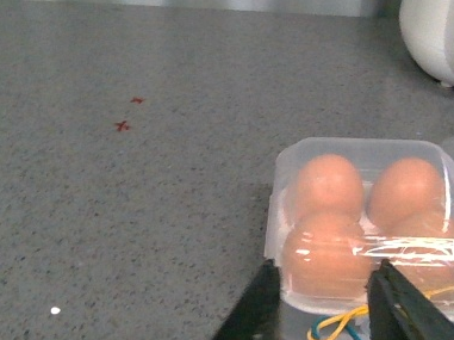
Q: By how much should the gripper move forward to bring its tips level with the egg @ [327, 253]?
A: around 0.085 m
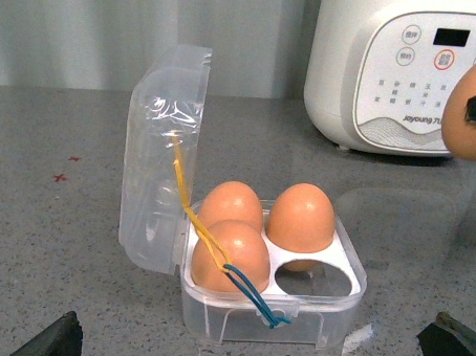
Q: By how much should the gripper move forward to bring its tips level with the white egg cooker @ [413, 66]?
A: around 0.357 m
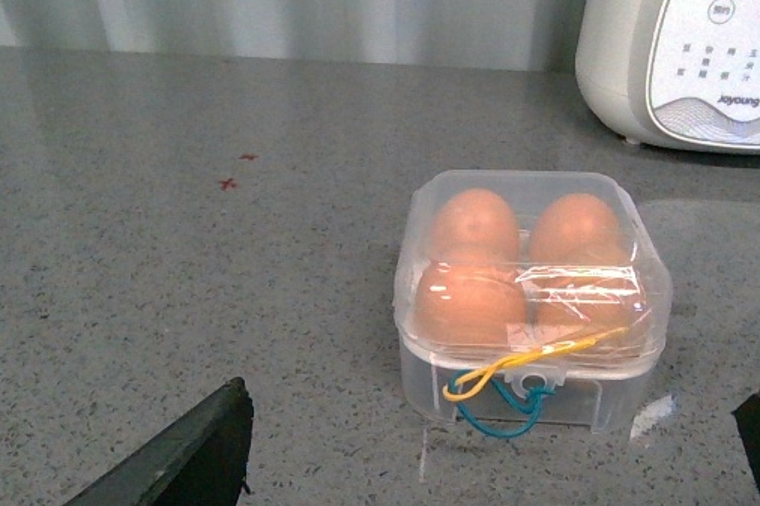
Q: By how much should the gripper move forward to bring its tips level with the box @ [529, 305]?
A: around 0.103 m
